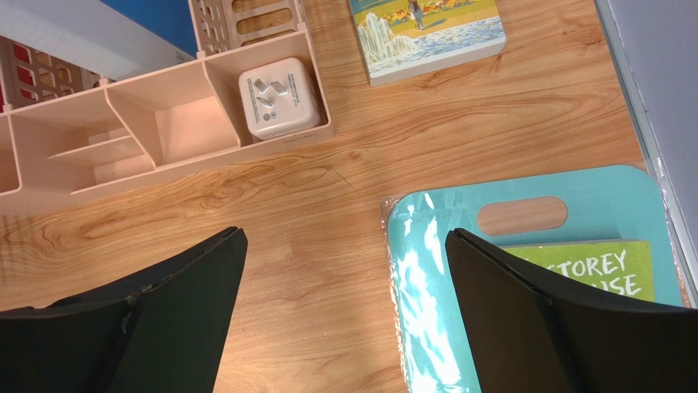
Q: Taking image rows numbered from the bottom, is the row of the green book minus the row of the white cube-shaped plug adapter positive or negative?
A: negative
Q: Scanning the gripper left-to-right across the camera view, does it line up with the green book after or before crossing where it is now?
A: after
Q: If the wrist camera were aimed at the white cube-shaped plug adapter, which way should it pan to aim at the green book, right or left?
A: right
